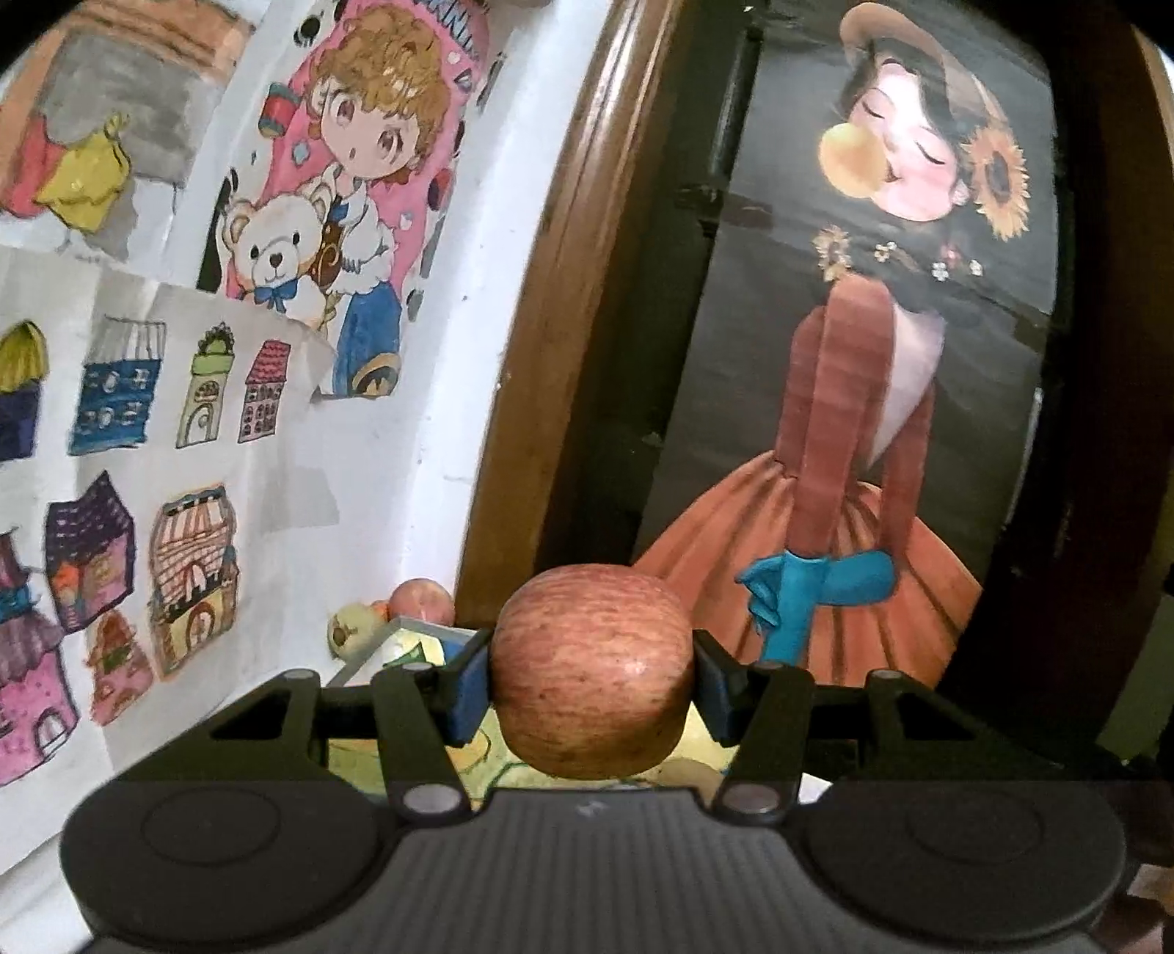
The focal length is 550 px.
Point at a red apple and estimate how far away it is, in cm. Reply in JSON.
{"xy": [588, 647], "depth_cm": 12.1}
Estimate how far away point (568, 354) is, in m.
0.52
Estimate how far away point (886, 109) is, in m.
0.60
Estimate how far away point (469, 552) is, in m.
0.57
